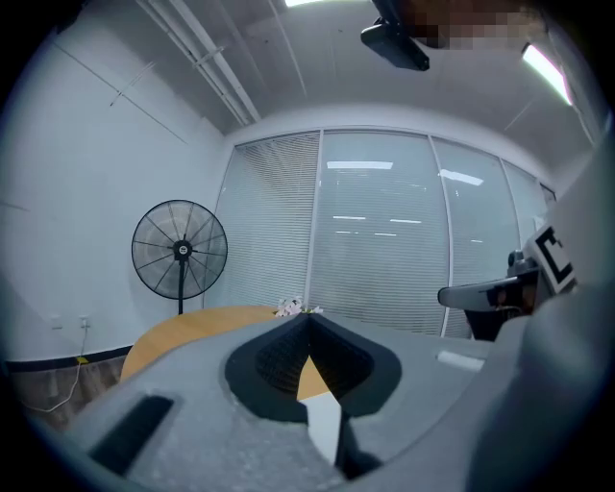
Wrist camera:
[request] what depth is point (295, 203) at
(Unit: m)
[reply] Close to 1.184 metres.
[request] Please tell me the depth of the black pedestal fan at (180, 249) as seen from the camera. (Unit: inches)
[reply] Close to 35.8 inches.
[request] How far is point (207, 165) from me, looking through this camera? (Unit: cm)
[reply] 134.0 centimetres, roughly.
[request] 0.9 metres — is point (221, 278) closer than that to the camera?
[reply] No
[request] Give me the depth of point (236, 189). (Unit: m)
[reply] That's 1.348 metres.
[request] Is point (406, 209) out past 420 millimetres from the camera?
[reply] Yes
